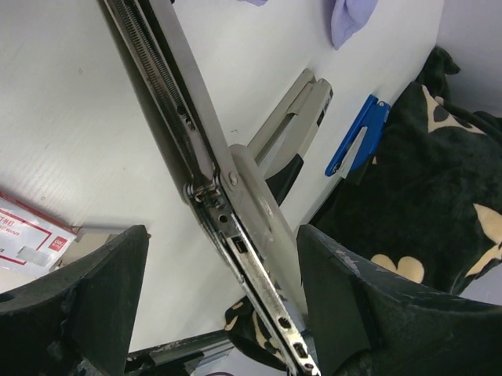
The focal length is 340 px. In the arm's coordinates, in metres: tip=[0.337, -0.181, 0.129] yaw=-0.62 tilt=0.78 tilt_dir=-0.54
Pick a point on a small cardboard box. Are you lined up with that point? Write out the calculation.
Small cardboard box: pixel (1, 233)
Where the gripper would land if lowered vertically: (221, 231)
Error right in the image ≈ -0.072 m
Error up in the image ≈ -0.038 m
Image right, in the arm's axes = (cos(yaw), sin(yaw)) = (cos(-0.62), sin(-0.62)) = (0.814, -0.581)
Image up, in the arm's axes = (-sin(yaw), cos(yaw)) = (0.581, 0.814)
Move = error right * image right + error up * image up = -0.072 * (0.814, -0.581) + (-0.038) * (0.581, 0.814) = (-0.081, 0.011) m
Target = tip + move = (0.337, -0.181) + (-0.081, 0.011) = (0.256, -0.170) m
Distance to move = sqrt((-0.081)^2 + 0.011^2) = 0.082 m
Lined up (within 0.02 m)? 0.082 >= 0.02, so no
